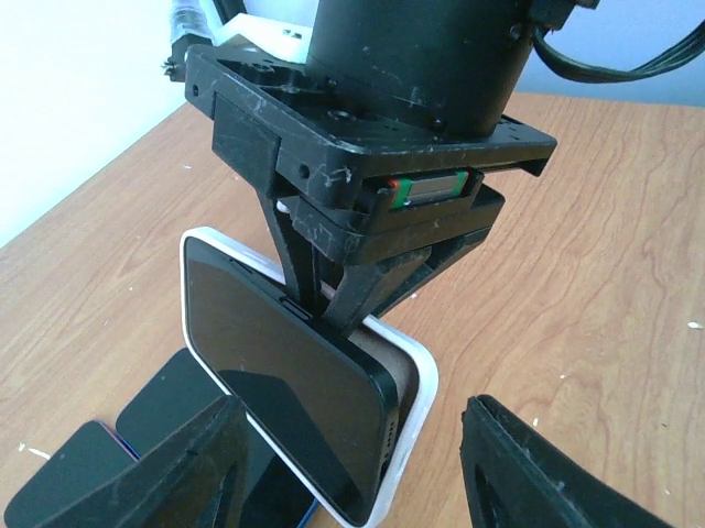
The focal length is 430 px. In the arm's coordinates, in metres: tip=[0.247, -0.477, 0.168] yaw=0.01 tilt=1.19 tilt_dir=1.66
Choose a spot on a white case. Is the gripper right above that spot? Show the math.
White case: at (424, 362)
Where the gripper would land: below the image
Offset right in the image: about 0.016 m
Offset up in the image: about 0.032 m
Image right, in the arm's axes = (cos(yaw), sin(yaw)) = (cos(0.01), sin(0.01)) = (1.000, 0.010)
Image up, in the arm's axes = (-sin(yaw), cos(yaw)) = (-0.010, 1.000)
Move = offset right * image right + offset up * image up = 0.016 * (1.000, 0.010) + 0.032 * (-0.010, 1.000) = (0.016, 0.032) m
Target = tip + move = (0.247, -0.477) + (0.016, 0.032) = (0.263, -0.445) m
Distance to move = sqrt(0.016^2 + 0.032^2) = 0.036 m
Lined up (within 0.02 m)? 0.036 >= 0.02, so no
